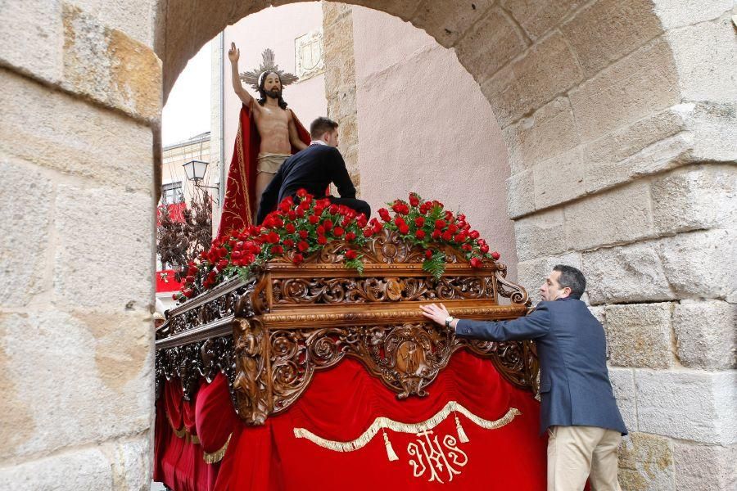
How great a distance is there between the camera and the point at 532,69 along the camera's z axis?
12.4 feet

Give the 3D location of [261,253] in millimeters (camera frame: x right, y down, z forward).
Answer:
(-485, 35, 2730)

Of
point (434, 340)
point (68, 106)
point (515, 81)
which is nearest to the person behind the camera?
point (68, 106)

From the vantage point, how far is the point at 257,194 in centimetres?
451

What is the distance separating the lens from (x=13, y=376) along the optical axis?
52.2 inches

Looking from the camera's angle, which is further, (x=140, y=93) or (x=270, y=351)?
(x=270, y=351)

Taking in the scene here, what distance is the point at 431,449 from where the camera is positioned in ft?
8.94

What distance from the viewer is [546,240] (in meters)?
3.76

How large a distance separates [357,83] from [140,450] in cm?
568

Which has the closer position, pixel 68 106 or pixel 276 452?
pixel 68 106

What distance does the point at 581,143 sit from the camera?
11.6 ft

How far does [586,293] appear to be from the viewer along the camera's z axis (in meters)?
3.45

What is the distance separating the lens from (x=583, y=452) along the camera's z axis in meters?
2.75

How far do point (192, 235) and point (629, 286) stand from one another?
9217 mm

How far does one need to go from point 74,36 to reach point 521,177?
298 cm

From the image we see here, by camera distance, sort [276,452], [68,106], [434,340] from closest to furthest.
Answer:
1. [68,106]
2. [276,452]
3. [434,340]

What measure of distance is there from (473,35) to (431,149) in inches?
67.6

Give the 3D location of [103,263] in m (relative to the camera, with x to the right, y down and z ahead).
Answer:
(-0.68, 0.04, 1.54)

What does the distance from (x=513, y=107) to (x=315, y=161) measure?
1.38 m

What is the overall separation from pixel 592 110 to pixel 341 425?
2272mm

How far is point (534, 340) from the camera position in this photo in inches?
122

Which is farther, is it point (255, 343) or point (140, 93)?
point (255, 343)

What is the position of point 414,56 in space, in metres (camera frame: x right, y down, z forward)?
(0.46, -1.88, 5.98)
